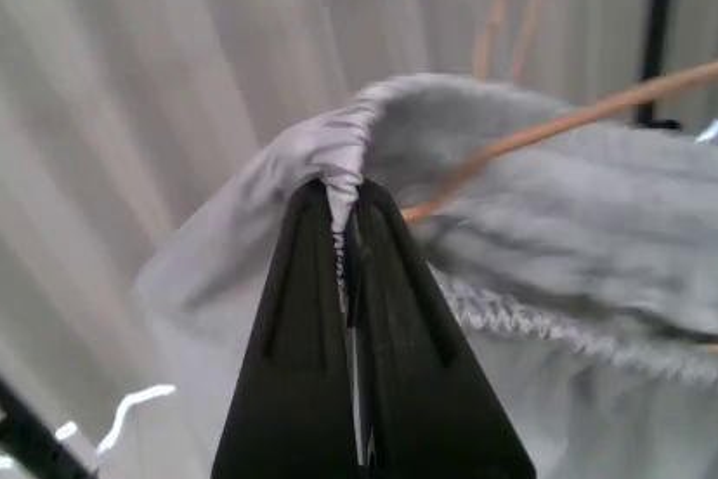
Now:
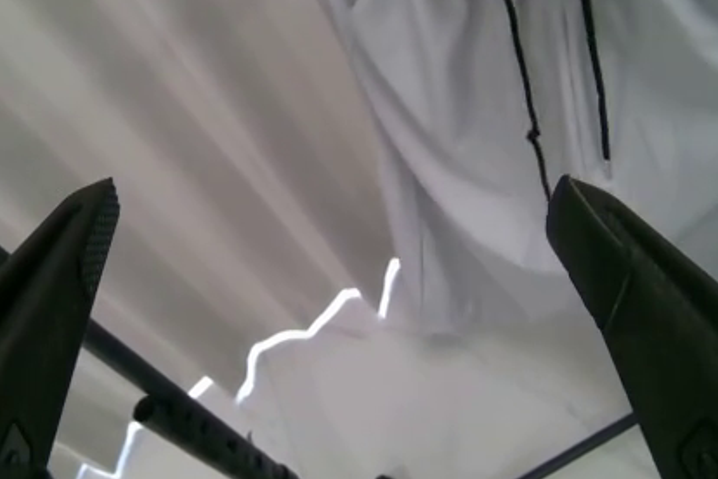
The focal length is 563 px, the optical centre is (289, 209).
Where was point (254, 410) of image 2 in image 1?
[114, 461]
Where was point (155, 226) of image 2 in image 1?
[47, 262]
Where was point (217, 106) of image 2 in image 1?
[130, 161]
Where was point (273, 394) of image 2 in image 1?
[136, 449]
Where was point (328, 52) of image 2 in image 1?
[240, 132]
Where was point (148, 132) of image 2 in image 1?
[58, 173]
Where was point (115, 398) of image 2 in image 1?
out of view
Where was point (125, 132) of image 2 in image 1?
[36, 169]
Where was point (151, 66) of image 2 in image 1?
[74, 114]
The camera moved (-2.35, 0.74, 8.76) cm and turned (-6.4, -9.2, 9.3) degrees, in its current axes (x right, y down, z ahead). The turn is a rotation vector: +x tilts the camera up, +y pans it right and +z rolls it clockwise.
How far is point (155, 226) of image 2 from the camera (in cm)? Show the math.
In image 1: (47, 262)
Lens distortion: small
Without the rotation = (47, 262) rotated by (6.4, 9.2, -9.3) degrees = (155, 227)
Disparity in y = 227 - 226 = 1 px, too small to triangulate
Estimated depth ≈ 111.7 cm
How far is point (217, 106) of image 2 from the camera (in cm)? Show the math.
In image 1: (130, 161)
Lens distortion: small
Without the rotation = (130, 161) rotated by (6.4, 9.2, -9.3) degrees = (212, 118)
Disparity in y = 118 - 106 = 12 px
Pixels from centre = 118 - 209 = -91 px
Depth = (focal length * move down - pixels from centre * move ahead) / disparity = (563 * 0.74 - (-91) * 8.76) / 12 = (416.62 - (-797.16)) / 12 = 1213.78 / 12 = 101.1 cm
